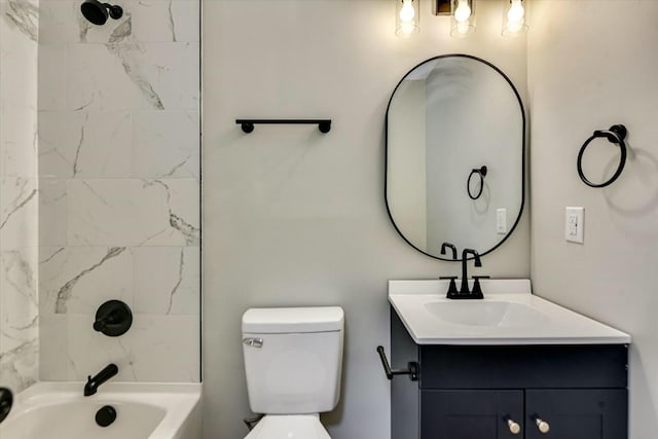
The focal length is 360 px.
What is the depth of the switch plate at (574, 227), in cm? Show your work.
Endpoints: (574, 206), (573, 242)
Real size ≈ 12.9 cm
Apparent size = √((574 - 573)² + (242 - 206)²) = 36 px
Distance from the camera = focal length · real size / apparent size = 360 · 12.9 / 36 = 129.0 cm
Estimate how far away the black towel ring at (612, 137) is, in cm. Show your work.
Endpoints: (601, 129), (601, 188)
Real size ≈ 17.1 cm
Apparent size = 188 - 129 = 59 px
Distance from the camera = focal length · real size / apparent size = 360 · 17.1 / 59 = 104.3 cm
